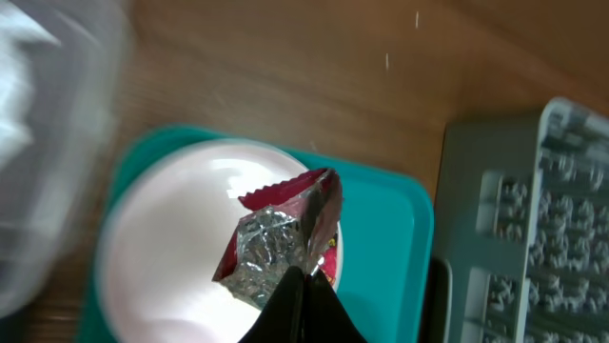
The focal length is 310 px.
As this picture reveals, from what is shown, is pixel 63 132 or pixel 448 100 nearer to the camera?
pixel 63 132

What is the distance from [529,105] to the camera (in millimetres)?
427

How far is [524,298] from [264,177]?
0.812 feet

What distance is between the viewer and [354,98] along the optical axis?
0.314 meters

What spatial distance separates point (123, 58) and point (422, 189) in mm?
300

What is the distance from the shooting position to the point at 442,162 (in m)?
0.361

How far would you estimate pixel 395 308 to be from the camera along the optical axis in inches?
12.96

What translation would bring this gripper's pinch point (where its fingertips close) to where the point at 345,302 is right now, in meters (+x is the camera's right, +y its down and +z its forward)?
(0.041, 0.095, 0.210)

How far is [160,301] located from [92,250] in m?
0.062

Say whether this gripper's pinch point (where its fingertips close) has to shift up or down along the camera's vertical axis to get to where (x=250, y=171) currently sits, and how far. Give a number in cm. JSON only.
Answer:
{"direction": "up", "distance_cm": 3.5}

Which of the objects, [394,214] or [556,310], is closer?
[394,214]

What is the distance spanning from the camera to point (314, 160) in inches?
11.26

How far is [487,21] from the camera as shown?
0.390m

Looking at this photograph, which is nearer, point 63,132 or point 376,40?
point 63,132

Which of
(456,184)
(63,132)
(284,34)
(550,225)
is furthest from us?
(550,225)

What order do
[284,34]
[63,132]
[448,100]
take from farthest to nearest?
[448,100] → [284,34] → [63,132]

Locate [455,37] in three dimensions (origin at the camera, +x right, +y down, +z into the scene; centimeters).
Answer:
(18.1, -16.3, 37.0)

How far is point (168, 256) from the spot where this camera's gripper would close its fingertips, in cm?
17.8

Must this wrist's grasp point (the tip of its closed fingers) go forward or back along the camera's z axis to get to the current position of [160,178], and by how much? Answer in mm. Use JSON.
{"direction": "forward", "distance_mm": 127}

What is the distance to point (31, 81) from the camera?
0.689 feet

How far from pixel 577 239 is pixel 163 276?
20.47 inches

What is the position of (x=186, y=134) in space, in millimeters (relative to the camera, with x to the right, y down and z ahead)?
(-92, -29, 239)

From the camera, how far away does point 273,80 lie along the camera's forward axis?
0.921 ft

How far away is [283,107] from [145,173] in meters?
0.129

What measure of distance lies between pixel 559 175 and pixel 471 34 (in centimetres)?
21.8

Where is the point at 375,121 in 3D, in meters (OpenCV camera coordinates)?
(0.073, -0.054, 0.325)

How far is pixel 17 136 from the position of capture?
20.6 centimetres
